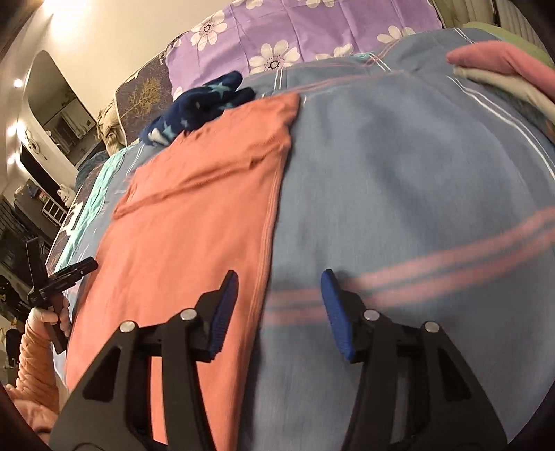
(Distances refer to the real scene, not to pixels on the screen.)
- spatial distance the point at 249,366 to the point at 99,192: 92.2 cm
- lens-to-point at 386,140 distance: 15.6 cm
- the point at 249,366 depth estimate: 10.5 cm
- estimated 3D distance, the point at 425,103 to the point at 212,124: 35.9 cm
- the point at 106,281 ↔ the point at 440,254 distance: 36.8 cm
